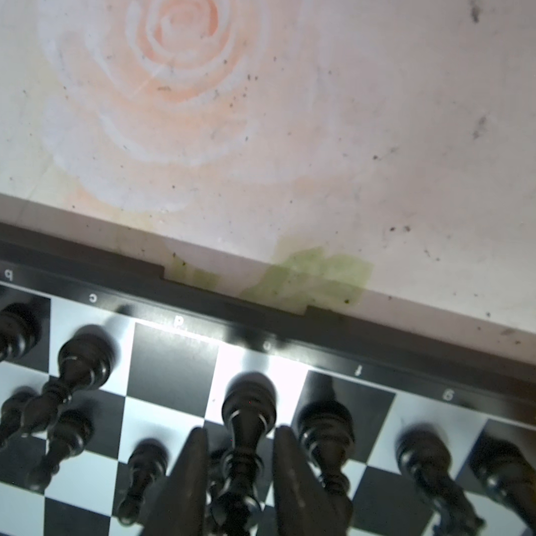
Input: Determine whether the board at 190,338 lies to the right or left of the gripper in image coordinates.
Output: left
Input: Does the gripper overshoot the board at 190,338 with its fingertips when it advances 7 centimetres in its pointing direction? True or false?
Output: true
